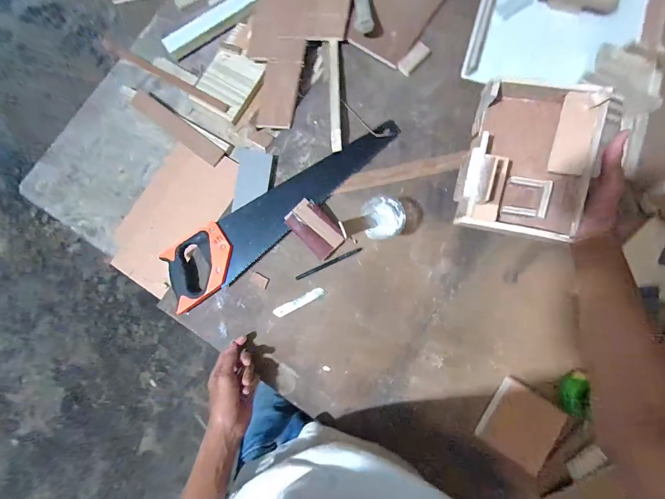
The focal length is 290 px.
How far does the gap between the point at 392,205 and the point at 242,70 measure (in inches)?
18.15

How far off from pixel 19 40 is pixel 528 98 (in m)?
2.343

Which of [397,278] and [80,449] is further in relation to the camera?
[80,449]

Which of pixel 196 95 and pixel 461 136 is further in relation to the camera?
pixel 196 95

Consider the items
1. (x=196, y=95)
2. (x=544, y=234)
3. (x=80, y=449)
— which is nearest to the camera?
(x=544, y=234)

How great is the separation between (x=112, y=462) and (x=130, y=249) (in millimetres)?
1307

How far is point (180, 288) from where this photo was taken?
0.539m

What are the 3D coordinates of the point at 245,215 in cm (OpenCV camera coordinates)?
(-16.3, -6.4, 55.4)

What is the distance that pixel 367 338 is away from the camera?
1.801 ft

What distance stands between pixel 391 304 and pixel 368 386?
0.154 m

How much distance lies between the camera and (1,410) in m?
1.276

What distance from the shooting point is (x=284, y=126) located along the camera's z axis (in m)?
0.580

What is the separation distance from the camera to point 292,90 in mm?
586

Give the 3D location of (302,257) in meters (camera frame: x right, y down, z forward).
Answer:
(-0.056, 0.015, 0.555)

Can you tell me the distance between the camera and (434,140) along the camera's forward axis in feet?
1.887

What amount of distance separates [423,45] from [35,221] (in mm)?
1976

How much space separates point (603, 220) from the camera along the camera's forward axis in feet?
1.316

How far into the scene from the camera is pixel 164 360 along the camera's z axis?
1.420m

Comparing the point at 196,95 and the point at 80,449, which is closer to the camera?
the point at 196,95

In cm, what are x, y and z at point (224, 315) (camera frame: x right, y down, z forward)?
(-20.5, 12.6, 55.9)

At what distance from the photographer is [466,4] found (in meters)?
0.611

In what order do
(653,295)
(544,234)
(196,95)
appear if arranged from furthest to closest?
(196,95), (653,295), (544,234)

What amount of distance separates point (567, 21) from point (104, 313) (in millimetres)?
1921
